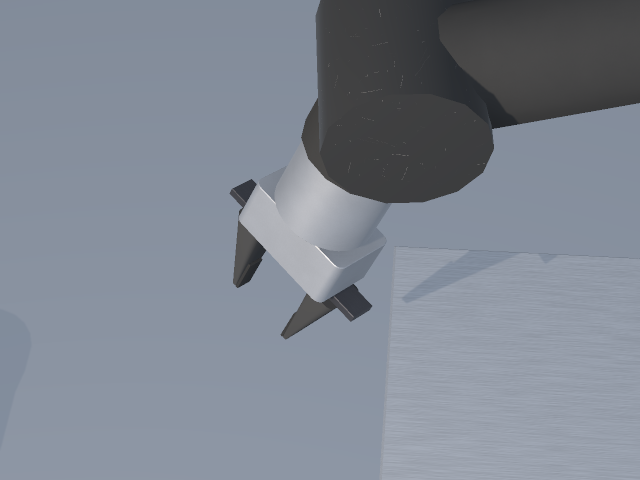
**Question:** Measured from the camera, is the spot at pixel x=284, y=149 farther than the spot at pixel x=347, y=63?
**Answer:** yes

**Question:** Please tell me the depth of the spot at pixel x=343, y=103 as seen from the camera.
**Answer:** I'd estimate 42.2 in.

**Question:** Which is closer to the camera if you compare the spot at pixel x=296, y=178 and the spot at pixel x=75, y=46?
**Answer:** The spot at pixel x=296, y=178, I think.

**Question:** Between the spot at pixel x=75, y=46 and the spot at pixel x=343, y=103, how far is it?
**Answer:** The distance is about 62.1 in.

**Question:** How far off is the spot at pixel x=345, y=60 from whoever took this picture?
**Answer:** Around 42.8 in.

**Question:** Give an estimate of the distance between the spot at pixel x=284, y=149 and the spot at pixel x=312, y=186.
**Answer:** 51.5 in or so.

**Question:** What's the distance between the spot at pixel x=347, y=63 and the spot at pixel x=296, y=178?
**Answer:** Estimated: 4.7 in.

